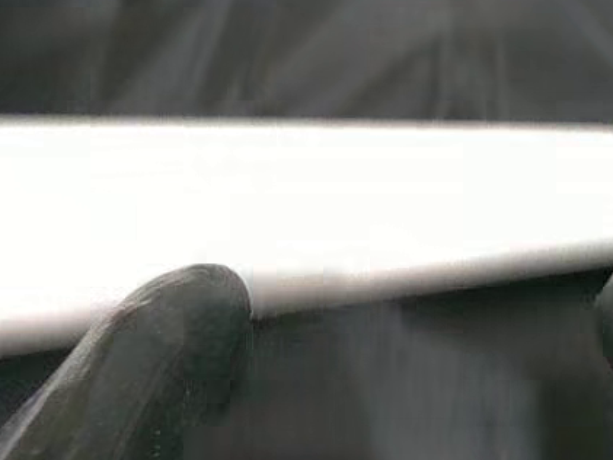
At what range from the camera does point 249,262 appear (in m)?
0.115

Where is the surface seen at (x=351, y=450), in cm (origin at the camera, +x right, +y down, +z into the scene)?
(0.9, 4.6, 12.1)

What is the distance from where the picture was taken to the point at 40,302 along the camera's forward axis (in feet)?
0.340

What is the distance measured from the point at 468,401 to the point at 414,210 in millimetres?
45

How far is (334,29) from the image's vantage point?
185 mm

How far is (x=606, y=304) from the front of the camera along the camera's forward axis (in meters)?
0.094

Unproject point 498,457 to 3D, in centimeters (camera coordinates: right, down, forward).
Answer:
(4.1, 4.9, 12.1)

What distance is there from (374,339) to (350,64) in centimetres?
8.6

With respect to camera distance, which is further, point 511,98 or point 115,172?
point 511,98

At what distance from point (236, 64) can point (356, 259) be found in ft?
0.261

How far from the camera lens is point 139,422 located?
66 mm

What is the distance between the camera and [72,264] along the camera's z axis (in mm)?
108

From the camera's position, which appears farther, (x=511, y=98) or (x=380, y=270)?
(x=511, y=98)

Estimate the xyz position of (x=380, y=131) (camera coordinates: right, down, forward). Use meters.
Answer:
(0.017, -0.022, 0.131)

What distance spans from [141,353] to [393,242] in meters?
0.064

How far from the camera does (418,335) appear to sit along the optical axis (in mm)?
134

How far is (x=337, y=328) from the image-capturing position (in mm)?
134

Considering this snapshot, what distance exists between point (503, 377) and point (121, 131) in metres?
0.097

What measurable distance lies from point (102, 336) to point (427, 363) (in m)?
0.080

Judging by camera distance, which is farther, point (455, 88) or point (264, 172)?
point (455, 88)

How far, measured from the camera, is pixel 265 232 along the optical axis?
11.7 cm
